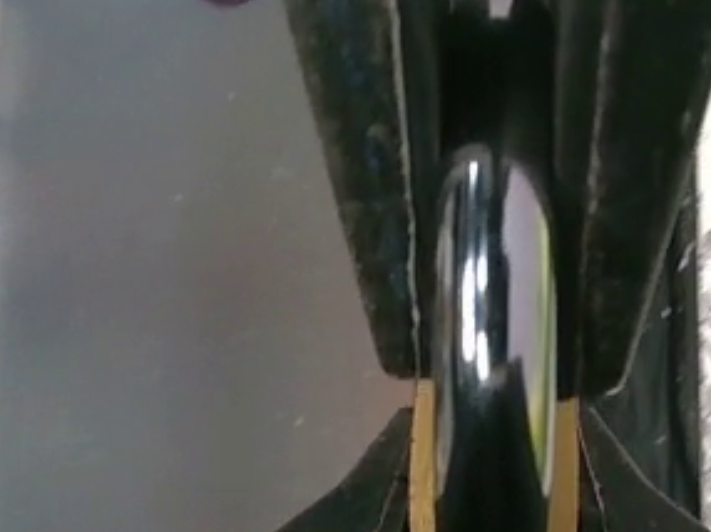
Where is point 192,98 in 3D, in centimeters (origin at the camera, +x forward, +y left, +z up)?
(57.3, 8.9, 9.4)

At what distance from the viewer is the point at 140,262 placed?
582 millimetres

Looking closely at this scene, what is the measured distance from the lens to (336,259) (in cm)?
48.0

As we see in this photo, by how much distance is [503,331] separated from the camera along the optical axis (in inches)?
2.51

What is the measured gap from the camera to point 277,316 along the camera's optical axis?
1.642 feet

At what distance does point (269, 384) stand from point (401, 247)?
0.44 meters

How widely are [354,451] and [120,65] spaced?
0.995ft

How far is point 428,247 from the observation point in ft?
0.22

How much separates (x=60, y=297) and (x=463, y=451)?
591 millimetres

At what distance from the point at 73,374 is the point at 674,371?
381 millimetres

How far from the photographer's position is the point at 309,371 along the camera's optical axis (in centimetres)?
47.9

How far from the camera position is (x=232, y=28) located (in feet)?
1.84

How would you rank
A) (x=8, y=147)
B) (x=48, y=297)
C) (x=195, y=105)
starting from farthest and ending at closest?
1. (x=8, y=147)
2. (x=48, y=297)
3. (x=195, y=105)

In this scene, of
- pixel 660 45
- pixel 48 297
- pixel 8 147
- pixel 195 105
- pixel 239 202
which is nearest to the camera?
pixel 660 45

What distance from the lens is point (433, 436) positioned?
7.0 centimetres

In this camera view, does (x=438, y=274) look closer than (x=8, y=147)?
Yes

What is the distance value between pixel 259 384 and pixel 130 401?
0.337ft

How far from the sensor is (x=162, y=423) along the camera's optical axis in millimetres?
547

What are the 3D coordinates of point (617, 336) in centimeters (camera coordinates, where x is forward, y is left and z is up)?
(7.1, -1.9, -0.5)

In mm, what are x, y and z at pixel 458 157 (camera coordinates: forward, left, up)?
(64, -7, 7)

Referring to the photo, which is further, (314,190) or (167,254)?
(167,254)

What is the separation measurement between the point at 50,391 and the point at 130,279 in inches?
3.69

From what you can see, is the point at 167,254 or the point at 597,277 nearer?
the point at 597,277
